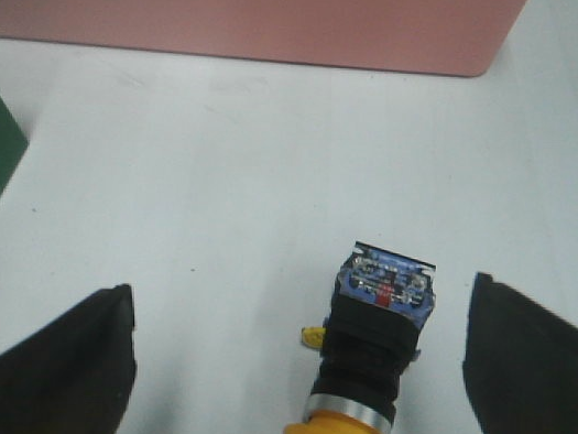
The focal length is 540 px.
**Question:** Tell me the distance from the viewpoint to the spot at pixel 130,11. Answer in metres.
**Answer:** It's roughly 0.279 metres from the lens.

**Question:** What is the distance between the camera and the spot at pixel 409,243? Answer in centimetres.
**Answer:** About 24.5 centimetres.

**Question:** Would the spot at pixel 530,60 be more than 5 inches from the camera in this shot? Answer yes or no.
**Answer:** Yes

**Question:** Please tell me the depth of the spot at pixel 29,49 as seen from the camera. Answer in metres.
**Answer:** It's about 0.310 metres away.

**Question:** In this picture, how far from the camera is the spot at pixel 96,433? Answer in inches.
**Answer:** About 3.7 inches from the camera.

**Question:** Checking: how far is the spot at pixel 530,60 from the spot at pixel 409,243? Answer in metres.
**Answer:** That's roughly 0.144 metres.

